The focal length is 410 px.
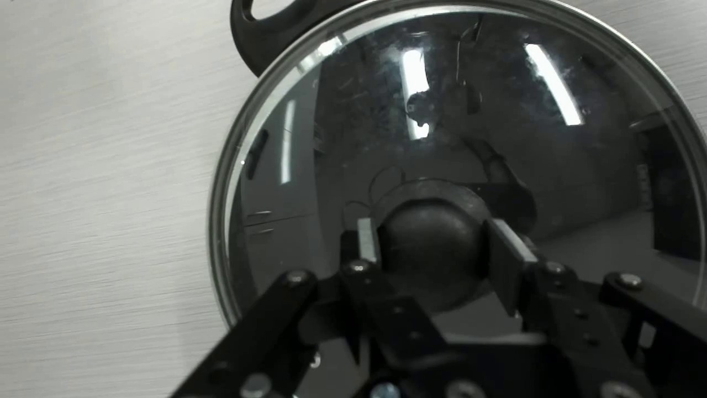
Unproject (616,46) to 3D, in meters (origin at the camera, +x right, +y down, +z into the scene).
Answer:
(0.120, -0.071, 0.187)

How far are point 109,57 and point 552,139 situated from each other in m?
0.397

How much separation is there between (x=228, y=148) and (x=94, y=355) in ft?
1.044

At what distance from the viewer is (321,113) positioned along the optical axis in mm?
205

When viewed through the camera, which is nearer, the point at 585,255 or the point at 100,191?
the point at 585,255

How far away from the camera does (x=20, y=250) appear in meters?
0.419

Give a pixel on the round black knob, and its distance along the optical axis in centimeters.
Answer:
[428,265], 15.8 centimeters

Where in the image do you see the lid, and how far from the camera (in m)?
[353, 149], 0.204 m

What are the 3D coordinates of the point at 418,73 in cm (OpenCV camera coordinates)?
(3.1, -6.2, 19.7)

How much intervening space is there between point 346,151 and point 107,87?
30.9 centimetres

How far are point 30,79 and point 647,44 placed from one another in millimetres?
548

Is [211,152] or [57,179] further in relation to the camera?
[57,179]

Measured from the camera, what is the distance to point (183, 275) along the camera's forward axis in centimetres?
36.7

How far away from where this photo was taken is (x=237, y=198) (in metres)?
0.211

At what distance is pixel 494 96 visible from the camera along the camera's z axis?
0.639 ft

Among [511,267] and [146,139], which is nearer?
[511,267]

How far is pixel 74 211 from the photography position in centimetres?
40.0

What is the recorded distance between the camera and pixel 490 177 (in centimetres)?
19.7

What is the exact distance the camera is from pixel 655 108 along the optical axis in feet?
0.611
